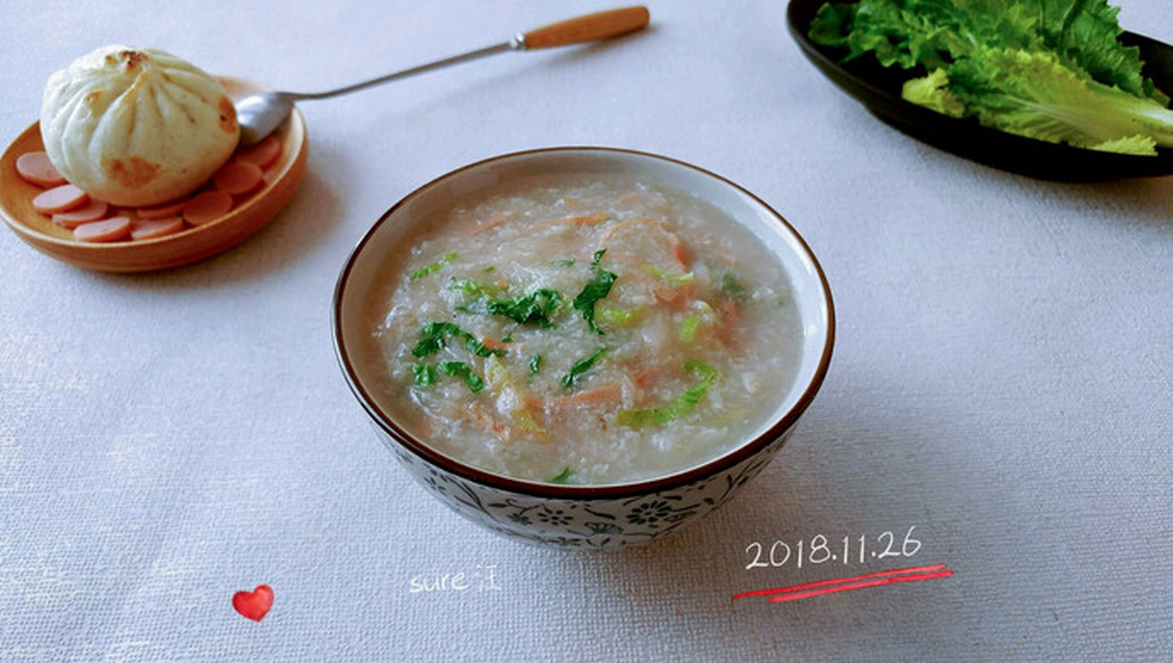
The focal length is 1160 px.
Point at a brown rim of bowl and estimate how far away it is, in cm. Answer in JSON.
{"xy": [580, 490], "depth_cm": 27.3}
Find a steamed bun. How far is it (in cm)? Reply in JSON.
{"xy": [136, 124], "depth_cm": 42.2}
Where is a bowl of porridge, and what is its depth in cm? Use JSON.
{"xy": [582, 342], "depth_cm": 32.4}
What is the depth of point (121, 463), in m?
0.36
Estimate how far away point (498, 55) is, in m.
0.55
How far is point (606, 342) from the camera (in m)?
0.33
